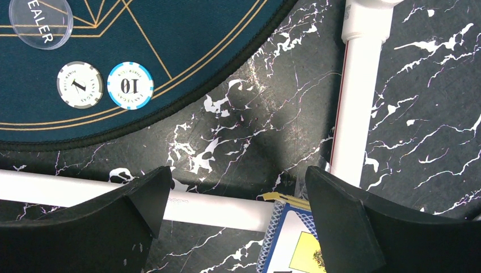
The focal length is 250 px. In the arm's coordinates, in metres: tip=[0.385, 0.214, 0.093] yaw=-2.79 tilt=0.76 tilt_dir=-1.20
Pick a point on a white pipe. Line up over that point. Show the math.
White pipe: pixel (29, 187)
Spot straight below the gripper: (239, 151)
Error right in the image ≈ -0.181 m
Error up in the image ≈ -0.028 m
Image right, in the arm's axes = (cos(yaw), sin(yaw)) = (cos(-2.79), sin(-2.79)) = (-0.939, -0.344)
Image up, in the arm's axes = (-sin(yaw), cos(yaw)) = (0.344, -0.939)
Move = error right · image right + error up · image up = -0.181 · (-0.939, -0.344) + (-0.028) · (0.344, -0.939) = (0.160, 0.089) m
Target = tip + move = (0.385, 0.214) + (0.160, 0.089) = (0.545, 0.303) m
Distance to move = √(0.160² + 0.089²) = 0.183 m
Lined up already (within 0.02 m)? 0.183 ≥ 0.02, so no
